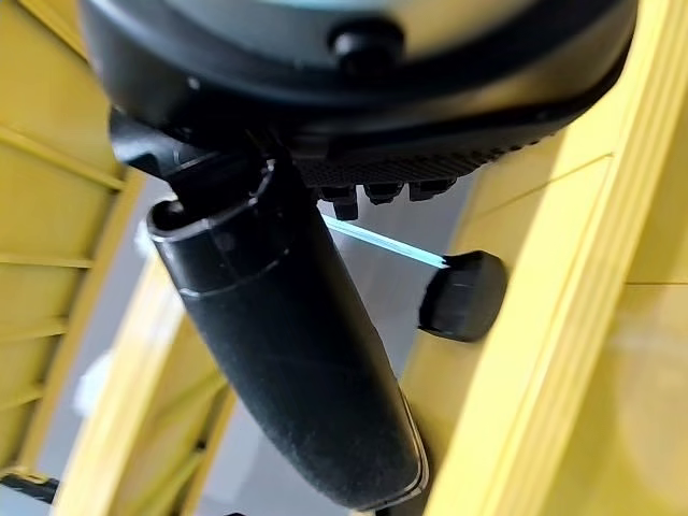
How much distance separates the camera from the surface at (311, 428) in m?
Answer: Approximately 0.074 m
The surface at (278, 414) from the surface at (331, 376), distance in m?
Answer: Approximately 0.015 m
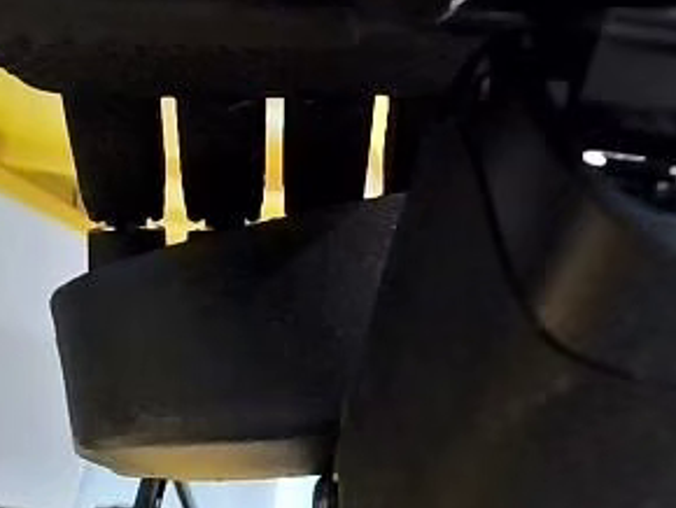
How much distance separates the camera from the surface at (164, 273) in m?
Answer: Approximately 0.111 m
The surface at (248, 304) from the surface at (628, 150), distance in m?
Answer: Approximately 0.057 m
